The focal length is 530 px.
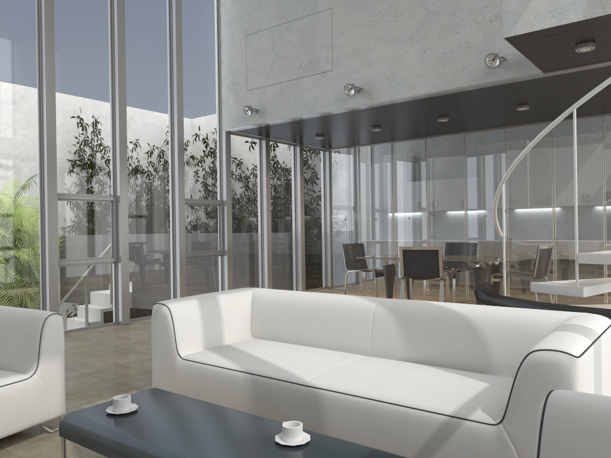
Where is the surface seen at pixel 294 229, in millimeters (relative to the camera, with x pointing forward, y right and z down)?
(9560, -199, 5)

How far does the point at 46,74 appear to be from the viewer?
19.4 feet

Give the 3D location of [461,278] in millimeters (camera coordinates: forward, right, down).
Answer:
(8696, 2564, 809)

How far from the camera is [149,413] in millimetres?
2272

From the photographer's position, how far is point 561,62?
4.98 m

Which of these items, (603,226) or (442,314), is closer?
(442,314)

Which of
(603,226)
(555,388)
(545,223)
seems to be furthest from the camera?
(545,223)

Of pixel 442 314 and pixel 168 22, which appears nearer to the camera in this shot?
pixel 442 314

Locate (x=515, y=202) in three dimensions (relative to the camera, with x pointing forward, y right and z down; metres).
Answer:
(8.11, 3.23, -0.41)

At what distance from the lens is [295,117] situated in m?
7.24

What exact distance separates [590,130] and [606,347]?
602 centimetres

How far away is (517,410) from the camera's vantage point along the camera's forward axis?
2.09 m

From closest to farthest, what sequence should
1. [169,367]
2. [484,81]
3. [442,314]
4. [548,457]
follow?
[548,457] → [442,314] → [169,367] → [484,81]

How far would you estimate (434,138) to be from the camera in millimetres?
8918

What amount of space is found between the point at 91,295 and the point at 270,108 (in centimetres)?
346

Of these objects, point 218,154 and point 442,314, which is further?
point 218,154

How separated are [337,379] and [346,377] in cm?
5

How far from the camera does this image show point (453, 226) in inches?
345

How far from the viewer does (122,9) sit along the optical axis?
668 centimetres

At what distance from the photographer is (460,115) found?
7.31 metres

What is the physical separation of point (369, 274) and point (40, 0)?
6.56 m

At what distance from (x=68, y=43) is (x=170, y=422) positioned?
5519 mm

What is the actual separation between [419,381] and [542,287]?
1.21 meters
